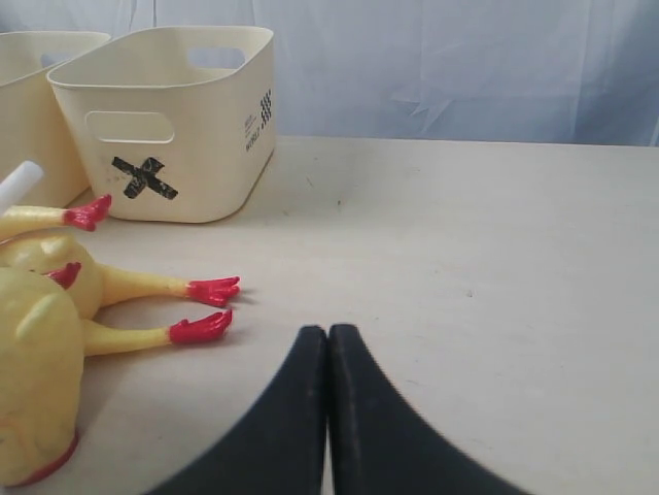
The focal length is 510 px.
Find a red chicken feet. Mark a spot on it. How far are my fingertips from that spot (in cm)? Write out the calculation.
Where the fingertips would meet: at (325, 361), depth ~ 12.0 cm
Red chicken feet: at (83, 217), depth ~ 32.8 cm
Forward = object depth - fingertip depth = 32.8 - 12.0 = 20.8 cm
Right of the fingertips ~ -15.6 cm
Down from the fingertips ~ -3.8 cm
Total distance = sqrt(forward**2 + right**2 + down**2) = sqrt(20.8**2 + (-15.6)**2 + (-3.8)**2) = 26.3 cm
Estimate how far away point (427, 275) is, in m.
0.43
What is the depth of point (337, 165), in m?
0.62
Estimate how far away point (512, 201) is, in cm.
53.3
